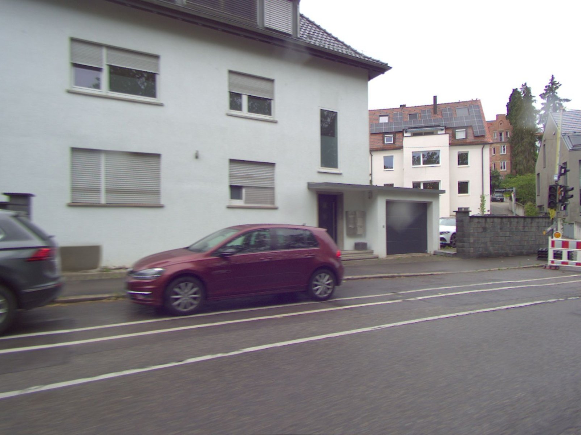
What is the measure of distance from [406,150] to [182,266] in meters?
36.2

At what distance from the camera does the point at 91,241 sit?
396 inches

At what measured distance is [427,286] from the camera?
26.9 feet

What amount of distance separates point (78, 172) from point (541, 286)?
12.3 meters

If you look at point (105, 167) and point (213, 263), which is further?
point (105, 167)

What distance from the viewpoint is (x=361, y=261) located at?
1238 cm

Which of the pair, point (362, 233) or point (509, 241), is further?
point (509, 241)

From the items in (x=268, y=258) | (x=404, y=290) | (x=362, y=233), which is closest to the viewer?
(x=268, y=258)

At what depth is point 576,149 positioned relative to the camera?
33399mm

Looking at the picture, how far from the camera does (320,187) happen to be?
13858mm

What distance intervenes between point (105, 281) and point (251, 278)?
20.3 ft

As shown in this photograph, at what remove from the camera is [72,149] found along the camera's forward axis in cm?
996

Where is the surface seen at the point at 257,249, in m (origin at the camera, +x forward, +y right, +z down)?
(6.45, -0.60, 0.56)

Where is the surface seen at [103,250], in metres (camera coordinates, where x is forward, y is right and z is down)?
(10.20, -5.32, 0.90)

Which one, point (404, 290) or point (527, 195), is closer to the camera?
point (404, 290)

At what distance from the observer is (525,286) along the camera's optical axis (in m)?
8.54

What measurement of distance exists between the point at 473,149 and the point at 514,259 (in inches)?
1093

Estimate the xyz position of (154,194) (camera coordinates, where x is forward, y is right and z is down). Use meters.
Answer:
(10.95, -4.16, -0.67)

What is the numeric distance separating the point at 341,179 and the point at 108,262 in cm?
874

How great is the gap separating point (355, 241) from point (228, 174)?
5633 millimetres

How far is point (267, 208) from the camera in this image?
12.7 metres

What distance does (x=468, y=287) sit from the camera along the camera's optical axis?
825 centimetres

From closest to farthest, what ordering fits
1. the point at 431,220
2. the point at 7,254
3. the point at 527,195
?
the point at 7,254, the point at 431,220, the point at 527,195
